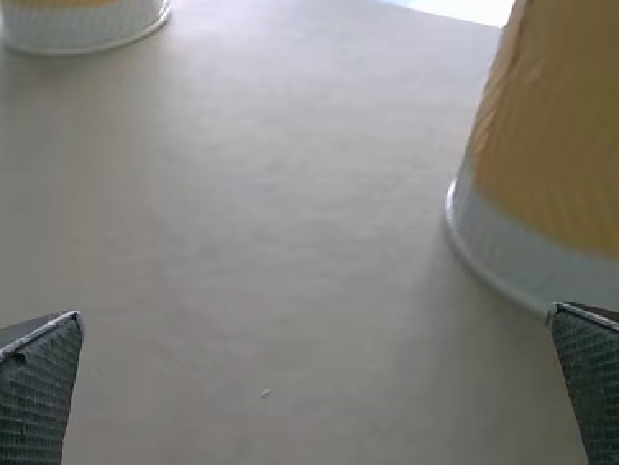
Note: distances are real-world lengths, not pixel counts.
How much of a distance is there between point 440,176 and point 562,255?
0.168ft

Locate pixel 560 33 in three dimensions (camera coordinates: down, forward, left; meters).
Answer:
(-0.037, 0.126, -0.046)

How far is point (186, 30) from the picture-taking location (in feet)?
0.864

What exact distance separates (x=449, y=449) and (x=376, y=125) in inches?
4.43

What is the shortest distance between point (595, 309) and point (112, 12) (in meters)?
0.214

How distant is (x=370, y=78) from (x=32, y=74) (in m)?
0.124

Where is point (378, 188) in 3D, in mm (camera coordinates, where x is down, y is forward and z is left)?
(-12, 181, -18)

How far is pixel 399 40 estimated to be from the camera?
25.0 centimetres

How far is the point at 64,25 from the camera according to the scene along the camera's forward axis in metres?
0.244

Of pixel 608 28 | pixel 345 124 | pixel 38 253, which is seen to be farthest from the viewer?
pixel 345 124

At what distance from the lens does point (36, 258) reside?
157 mm

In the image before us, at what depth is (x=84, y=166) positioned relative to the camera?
0.617 ft

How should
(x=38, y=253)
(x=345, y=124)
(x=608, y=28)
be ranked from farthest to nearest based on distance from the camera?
1. (x=345, y=124)
2. (x=38, y=253)
3. (x=608, y=28)

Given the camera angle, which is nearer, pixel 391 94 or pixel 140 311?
pixel 140 311

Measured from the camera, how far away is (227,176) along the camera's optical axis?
185 millimetres

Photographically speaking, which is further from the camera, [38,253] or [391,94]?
[391,94]

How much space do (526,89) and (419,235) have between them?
0.149 feet

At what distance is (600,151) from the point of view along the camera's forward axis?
0.128 meters

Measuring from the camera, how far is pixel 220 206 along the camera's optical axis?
0.175 meters

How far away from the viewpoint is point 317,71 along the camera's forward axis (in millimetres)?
233

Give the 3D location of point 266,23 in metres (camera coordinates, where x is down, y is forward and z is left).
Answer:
(-0.085, 0.268, 0.018)

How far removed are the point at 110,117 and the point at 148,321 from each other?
9.4 cm
